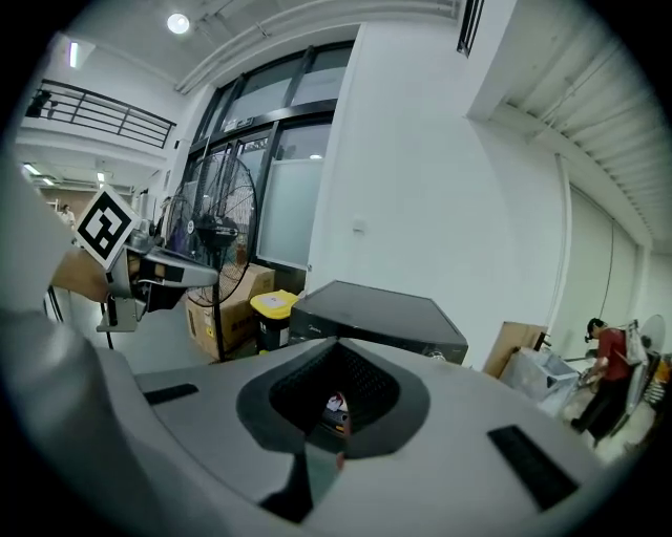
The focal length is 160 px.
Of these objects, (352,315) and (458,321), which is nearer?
(352,315)

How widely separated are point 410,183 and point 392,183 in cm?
13.3

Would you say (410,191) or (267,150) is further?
(267,150)

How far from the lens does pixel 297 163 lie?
1672 millimetres

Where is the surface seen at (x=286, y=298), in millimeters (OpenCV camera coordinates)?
(-451, 301, 1278)

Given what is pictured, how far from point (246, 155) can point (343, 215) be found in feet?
6.633

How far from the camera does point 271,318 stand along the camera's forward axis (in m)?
1.018

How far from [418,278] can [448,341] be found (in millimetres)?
745

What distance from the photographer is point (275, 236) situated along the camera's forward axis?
1.823 metres

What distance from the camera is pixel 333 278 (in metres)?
1.264

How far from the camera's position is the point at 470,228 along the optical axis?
37.14 inches

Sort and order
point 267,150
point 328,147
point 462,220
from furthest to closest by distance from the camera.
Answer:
point 267,150, point 328,147, point 462,220

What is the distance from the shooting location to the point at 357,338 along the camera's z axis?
1.464ft

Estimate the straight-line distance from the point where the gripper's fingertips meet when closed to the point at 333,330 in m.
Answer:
0.399

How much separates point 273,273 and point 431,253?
1463mm

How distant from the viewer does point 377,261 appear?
45.78 inches

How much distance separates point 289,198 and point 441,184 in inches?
60.54

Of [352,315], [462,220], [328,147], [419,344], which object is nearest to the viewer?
[419,344]

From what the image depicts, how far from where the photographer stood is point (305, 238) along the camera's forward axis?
170.5 centimetres

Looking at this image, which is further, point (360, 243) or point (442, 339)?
point (360, 243)

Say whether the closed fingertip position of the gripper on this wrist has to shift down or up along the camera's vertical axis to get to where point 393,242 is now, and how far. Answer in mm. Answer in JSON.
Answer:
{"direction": "up", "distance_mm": 199}

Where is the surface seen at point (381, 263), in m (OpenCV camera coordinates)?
(0.310, 0.008, 1.154)

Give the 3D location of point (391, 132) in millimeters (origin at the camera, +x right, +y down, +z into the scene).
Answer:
(414, -1053, 1038)

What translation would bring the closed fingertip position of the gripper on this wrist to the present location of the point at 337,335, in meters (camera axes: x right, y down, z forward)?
(0.000, 0.172, 0.360)

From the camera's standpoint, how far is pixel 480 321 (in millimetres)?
951

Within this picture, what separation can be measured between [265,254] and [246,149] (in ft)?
5.557

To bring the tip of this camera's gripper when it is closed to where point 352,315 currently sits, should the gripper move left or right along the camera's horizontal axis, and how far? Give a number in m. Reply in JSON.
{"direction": "right", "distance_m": 0.049}
